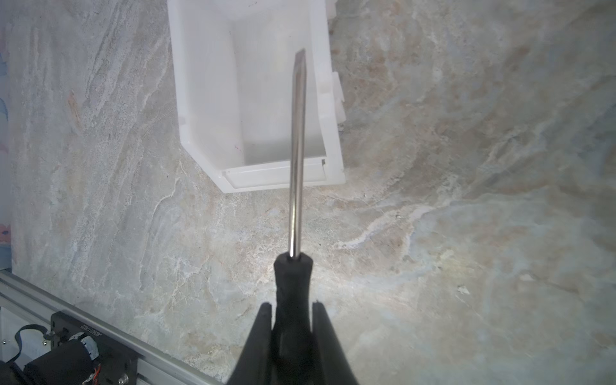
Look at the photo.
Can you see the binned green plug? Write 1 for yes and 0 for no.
0

Which one is closer up, the point at (x=332, y=274) or the point at (x=189, y=203)?
The point at (x=332, y=274)

Is the point at (x=111, y=156) in front of the point at (x=457, y=315), as seen from the camera? Write 1 for yes and 0 for no.
0

Guess how far the rail at (x=122, y=336) is from the lens.
32.5 cm

